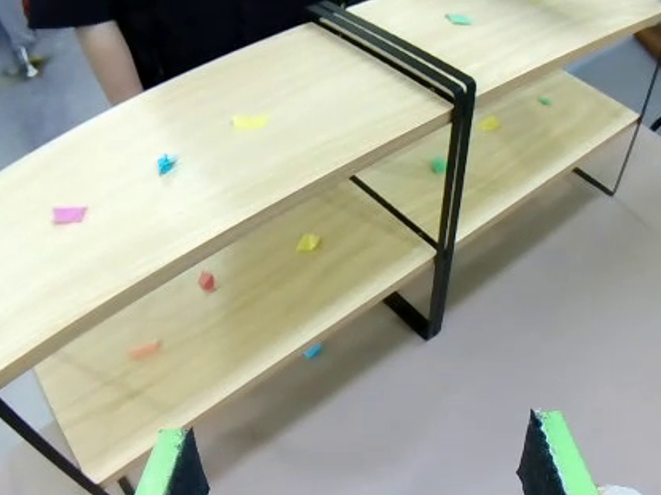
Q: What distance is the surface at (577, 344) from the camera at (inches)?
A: ~26.6 in
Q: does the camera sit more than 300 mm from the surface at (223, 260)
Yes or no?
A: Yes
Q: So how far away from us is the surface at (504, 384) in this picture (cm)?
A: ~64.6 cm
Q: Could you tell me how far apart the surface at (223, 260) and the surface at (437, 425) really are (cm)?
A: ~29.7 cm
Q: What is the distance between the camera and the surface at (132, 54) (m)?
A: ~0.740 m
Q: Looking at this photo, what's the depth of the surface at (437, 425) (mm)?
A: ~619 mm
